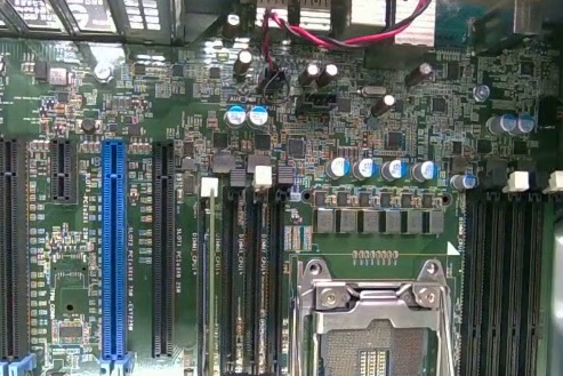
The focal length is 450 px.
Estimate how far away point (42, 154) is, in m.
0.187
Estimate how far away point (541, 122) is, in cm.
21.4
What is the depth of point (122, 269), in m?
0.187
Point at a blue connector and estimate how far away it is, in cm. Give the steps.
Pixel: (114, 224)
Endpoints: (115, 141), (115, 365)
Span in pixels = 365 - 141 = 224 px
Actual span ≈ 9.2 cm
Distance = focal length × actual span / span in pixels = 450 × 9.2 / 224 = 18.5 cm
